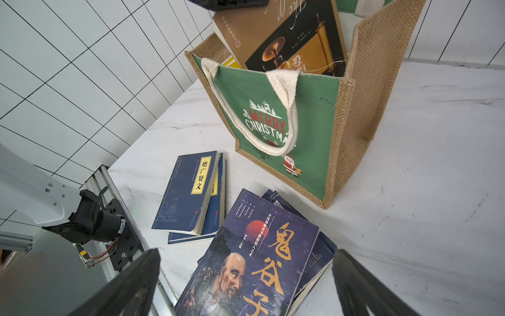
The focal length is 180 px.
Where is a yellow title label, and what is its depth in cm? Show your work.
Pixel: (200, 177)
Edge pixels: (196, 193), (206, 156)
Size in the image = √((206 - 196)² + (193 - 156)²) = 38 px
Real size ≈ 8.9 cm
Depth = focal length · real size / size in the image = 180 · 8.9 / 38 = 42.2 cm
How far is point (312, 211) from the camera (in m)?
0.334
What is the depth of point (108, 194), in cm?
55.8
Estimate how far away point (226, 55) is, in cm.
30.6
